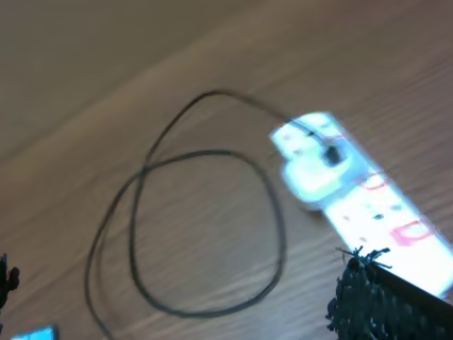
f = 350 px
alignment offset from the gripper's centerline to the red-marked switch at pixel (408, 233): right: 195 millimeters; down: 115 millimeters
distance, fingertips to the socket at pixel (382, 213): 279 millimeters
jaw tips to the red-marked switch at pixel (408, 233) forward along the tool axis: 162 millimeters
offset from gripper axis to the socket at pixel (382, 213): right: 181 millimeters; down: 108 millimeters
